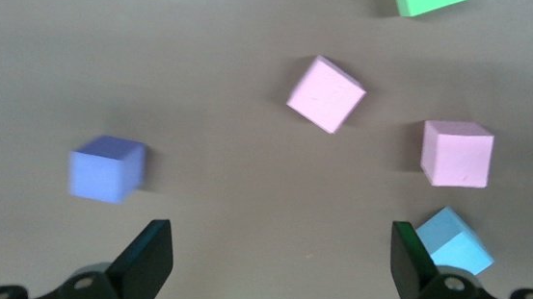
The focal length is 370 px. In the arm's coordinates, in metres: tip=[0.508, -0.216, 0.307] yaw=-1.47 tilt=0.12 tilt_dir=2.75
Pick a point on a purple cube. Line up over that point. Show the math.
Purple cube: pixel (109, 168)
Spot straight below the gripper: (308, 113)
Offset right in the picture ≈ -0.241 m
Offset up in the picture ≈ -0.069 m
Picture right, in the arm's axes = (cos(yaw), sin(yaw)) = (cos(-1.47), sin(-1.47)) = (0.101, -0.995)
Picture up, in the arm's axes = (-sin(yaw), cos(yaw)) = (0.995, 0.101)
Move = offset right * picture right + offset up * picture up = -0.241 * (0.101, -0.995) + (-0.069) * (0.995, 0.101) = (-0.093, 0.233) m
Target = tip + move = (0.508, -0.216) + (-0.093, 0.233) = (0.415, 0.017) m
Length of the move = sqrt((-0.093)^2 + 0.233^2) = 0.251 m
Lined up before the move (within 0.02 m)? 0.251 >= 0.02, so no
